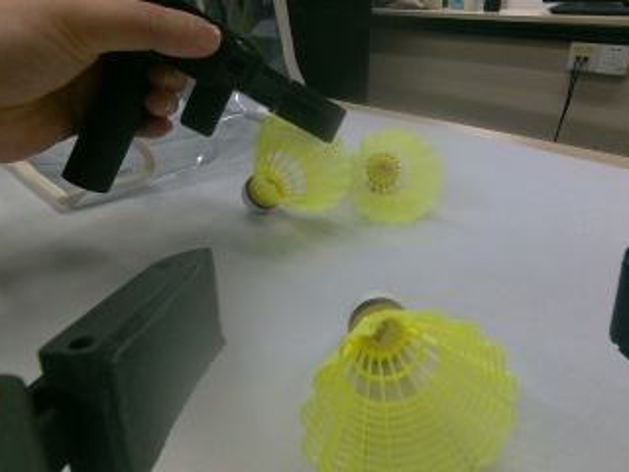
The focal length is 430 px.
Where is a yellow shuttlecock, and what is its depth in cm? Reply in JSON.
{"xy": [407, 412], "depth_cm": 15.8}
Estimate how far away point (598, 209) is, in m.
0.311
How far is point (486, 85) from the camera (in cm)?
148.5
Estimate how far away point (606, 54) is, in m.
1.221
